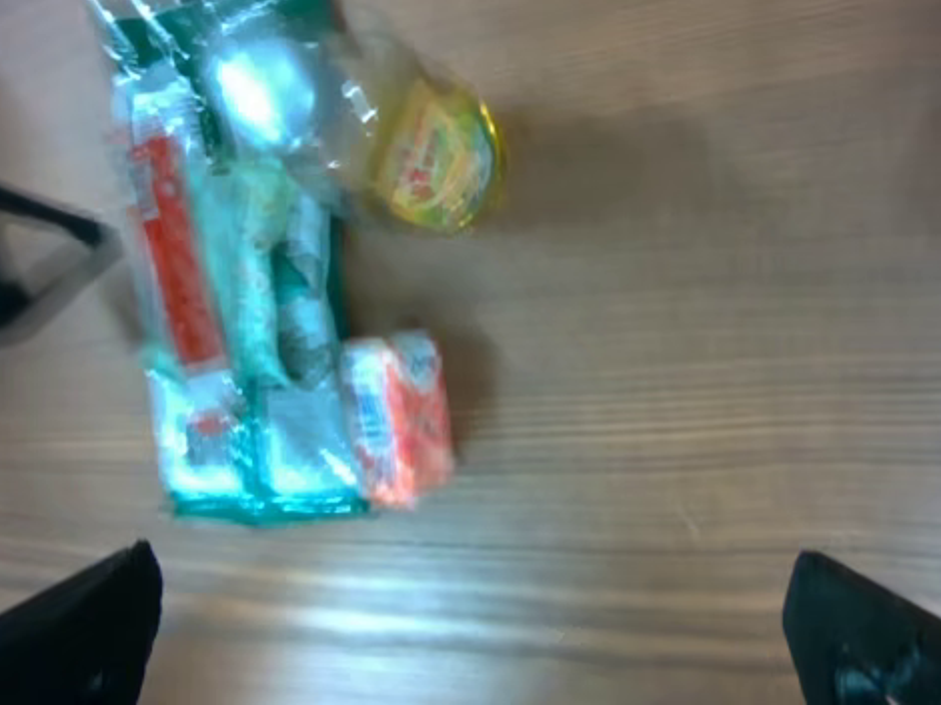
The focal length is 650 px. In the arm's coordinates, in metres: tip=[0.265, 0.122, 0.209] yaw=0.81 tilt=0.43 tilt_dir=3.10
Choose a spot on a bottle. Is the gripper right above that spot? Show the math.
Bottle: at (333, 103)
Going straight down, the gripper lands at: (611, 369)
Gap right in the image ≈ -0.065 m
Gap up in the image ≈ 0.091 m
Image right, in the arm's axes = (cos(yaw), sin(yaw)) = (cos(0.81), sin(0.81)) = (0.689, 0.724)
Image up, in the arm's axes = (-sin(yaw), cos(yaw)) = (-0.724, 0.689)
Move = gap right × image right + gap up × image up = -0.065 × (0.689, 0.724) + 0.091 × (-0.724, 0.689) = (-0.111, 0.016) m
Goal = tip + move = (0.265, 0.122) + (-0.111, 0.016) = (0.154, 0.138) m
Length of the move = √((-0.111)² + 0.016²) = 0.112 m
Lined up (within 0.02 m)? 0.112 ≥ 0.02, so no
